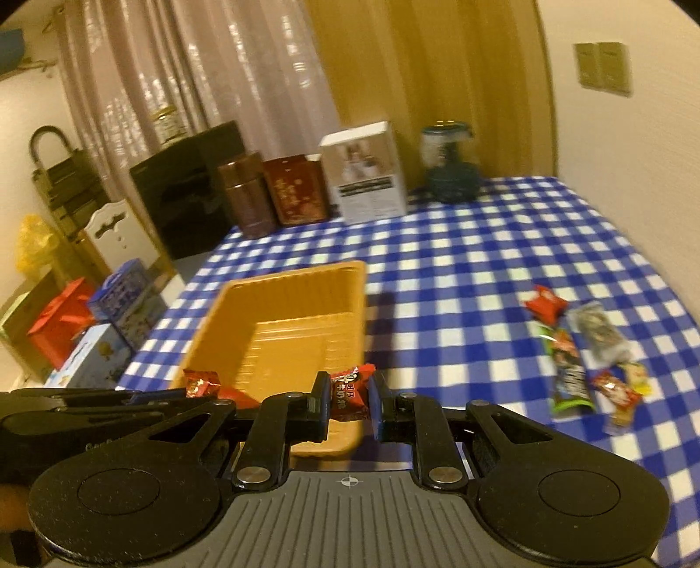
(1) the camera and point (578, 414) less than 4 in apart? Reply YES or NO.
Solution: NO.
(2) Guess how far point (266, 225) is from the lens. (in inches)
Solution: 28.8 in.
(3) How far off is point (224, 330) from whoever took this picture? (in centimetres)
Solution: 41.9 cm.
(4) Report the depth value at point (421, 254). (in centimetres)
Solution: 52.0 cm.
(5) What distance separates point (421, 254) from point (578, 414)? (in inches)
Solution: 13.8 in.
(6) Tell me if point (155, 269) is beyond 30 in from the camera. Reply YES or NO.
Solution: YES.
